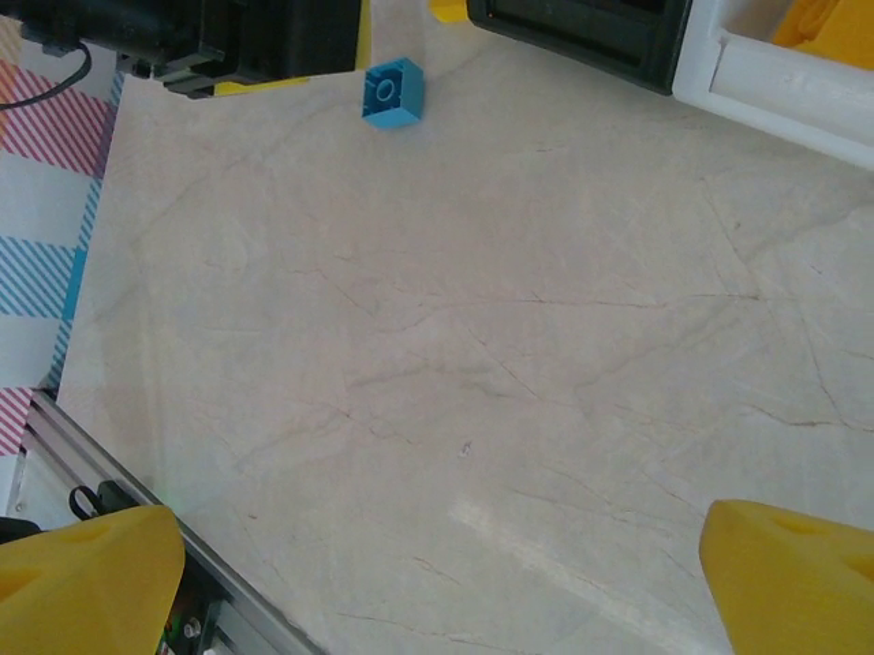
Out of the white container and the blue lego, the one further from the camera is the blue lego.
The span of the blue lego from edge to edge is 3.7 cm.
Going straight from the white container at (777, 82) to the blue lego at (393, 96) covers 20.3 cm.
